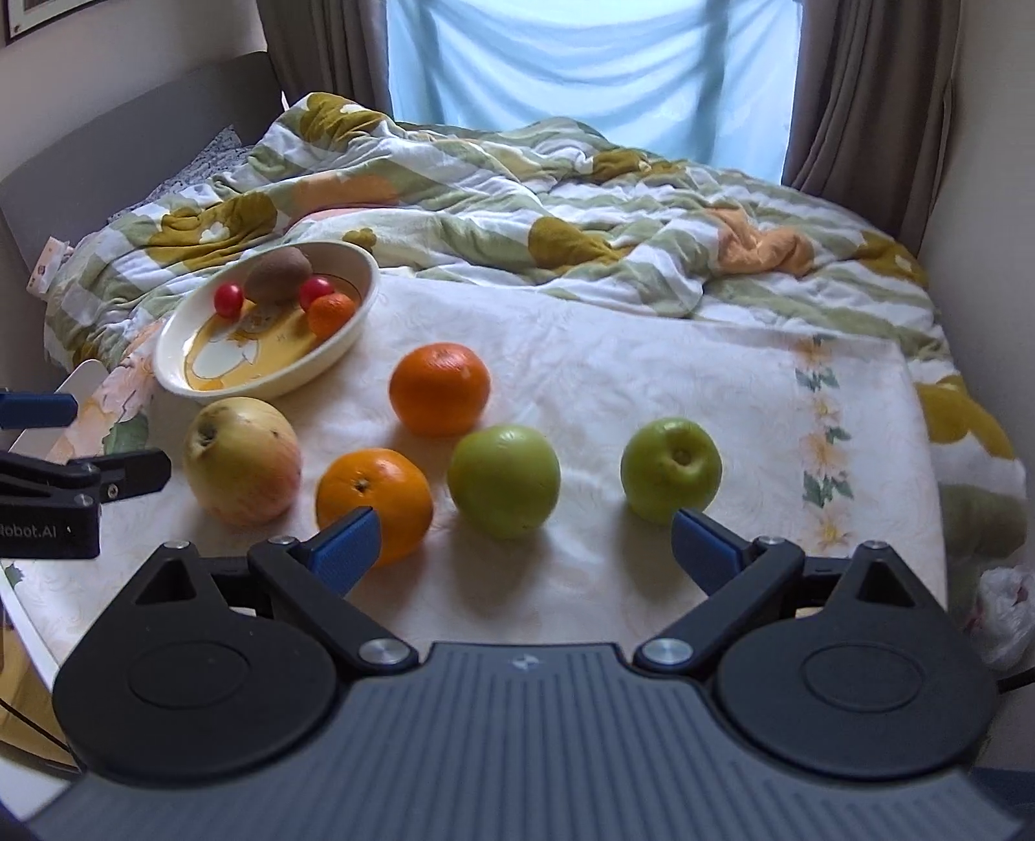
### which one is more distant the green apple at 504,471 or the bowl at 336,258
The bowl

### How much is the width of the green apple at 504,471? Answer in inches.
2.0 in

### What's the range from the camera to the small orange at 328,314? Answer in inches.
12.1 in

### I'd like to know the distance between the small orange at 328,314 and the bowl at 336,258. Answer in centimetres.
9.7 cm

